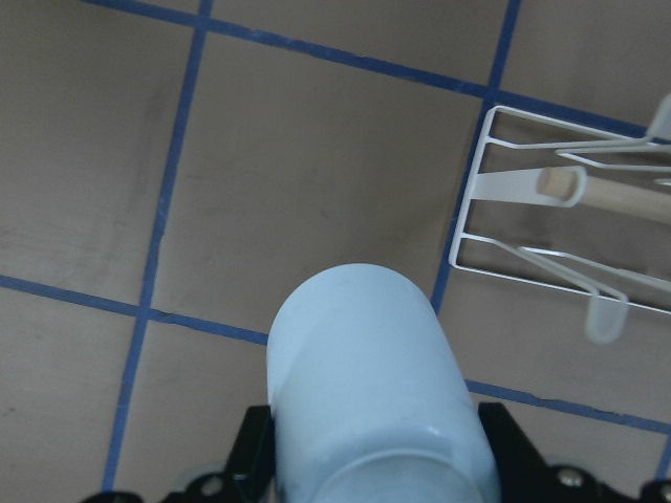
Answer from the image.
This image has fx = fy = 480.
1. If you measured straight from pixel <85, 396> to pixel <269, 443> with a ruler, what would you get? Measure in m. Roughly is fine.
roughly 0.35 m
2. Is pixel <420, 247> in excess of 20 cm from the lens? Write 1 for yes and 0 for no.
1
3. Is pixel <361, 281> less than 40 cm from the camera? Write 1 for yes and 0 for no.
1
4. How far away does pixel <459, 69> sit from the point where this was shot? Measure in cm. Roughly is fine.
It's 39 cm away.
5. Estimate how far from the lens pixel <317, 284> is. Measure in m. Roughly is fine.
Estimated at 0.17 m.
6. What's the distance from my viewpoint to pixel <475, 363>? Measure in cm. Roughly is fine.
I'd say 42 cm.
